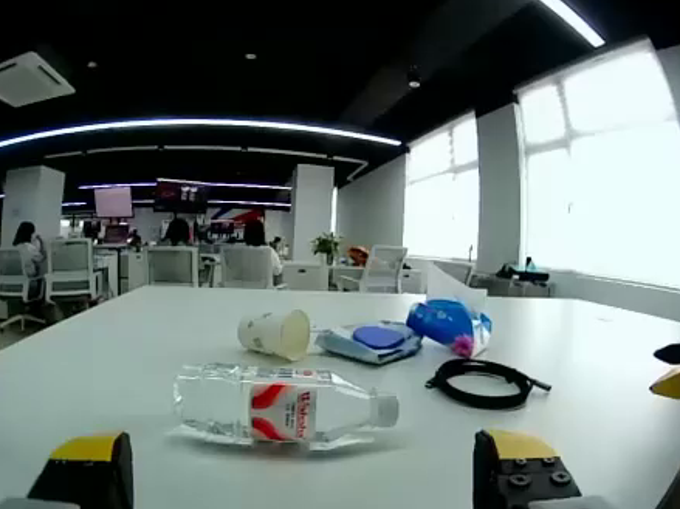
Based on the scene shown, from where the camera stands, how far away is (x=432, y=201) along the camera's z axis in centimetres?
482.9

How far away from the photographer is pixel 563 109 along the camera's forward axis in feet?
7.77

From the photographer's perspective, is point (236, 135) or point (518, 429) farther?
point (236, 135)

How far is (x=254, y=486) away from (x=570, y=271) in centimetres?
286.0

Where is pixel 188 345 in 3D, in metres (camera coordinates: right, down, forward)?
(-0.234, 0.139, 0.448)

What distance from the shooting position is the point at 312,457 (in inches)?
8.39

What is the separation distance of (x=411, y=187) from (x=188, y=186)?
11.875ft

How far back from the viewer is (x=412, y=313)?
569mm

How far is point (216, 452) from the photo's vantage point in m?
0.20

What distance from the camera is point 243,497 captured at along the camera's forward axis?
15.6 cm

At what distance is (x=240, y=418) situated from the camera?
8.27 inches

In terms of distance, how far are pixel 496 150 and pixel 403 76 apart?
1.44 m

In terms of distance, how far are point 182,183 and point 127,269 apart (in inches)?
56.97

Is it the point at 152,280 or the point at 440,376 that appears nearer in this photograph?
the point at 440,376

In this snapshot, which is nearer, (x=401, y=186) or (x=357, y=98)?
(x=357, y=98)

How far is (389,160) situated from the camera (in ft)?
20.36

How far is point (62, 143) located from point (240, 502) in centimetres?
631.5

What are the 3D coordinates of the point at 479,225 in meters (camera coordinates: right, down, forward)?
(1.693, -0.380, 3.686)

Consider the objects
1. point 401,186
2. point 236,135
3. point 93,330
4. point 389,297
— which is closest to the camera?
point 93,330

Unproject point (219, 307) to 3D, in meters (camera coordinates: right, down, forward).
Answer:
(-0.316, 0.135, 0.801)

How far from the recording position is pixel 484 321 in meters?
0.54

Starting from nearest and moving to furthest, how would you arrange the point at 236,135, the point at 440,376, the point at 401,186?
1. the point at 440,376
2. the point at 236,135
3. the point at 401,186

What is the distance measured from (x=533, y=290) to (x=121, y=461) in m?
2.78
